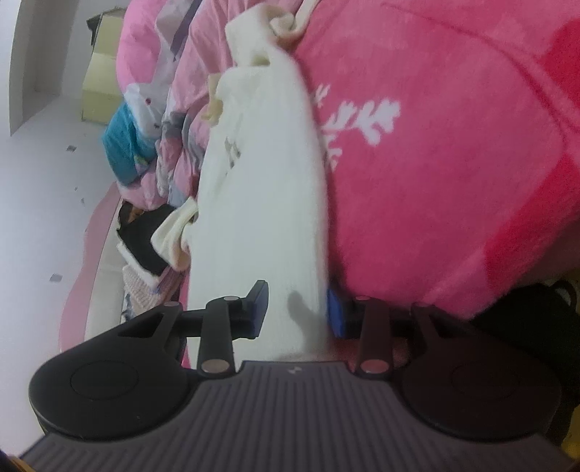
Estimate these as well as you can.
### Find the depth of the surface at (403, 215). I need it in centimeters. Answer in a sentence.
The camera is separated from the surface at (403, 215) by 11.6 centimeters.

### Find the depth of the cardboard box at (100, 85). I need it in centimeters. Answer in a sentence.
The camera is separated from the cardboard box at (100, 85) by 167.5 centimeters.

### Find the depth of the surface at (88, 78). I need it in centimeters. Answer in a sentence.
The camera is separated from the surface at (88, 78) by 159.0 centimeters.

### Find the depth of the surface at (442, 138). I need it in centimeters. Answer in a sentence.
The camera is separated from the surface at (442, 138) by 10.0 centimeters.

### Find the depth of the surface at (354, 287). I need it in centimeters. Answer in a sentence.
The camera is separated from the surface at (354, 287) by 13.5 centimeters.

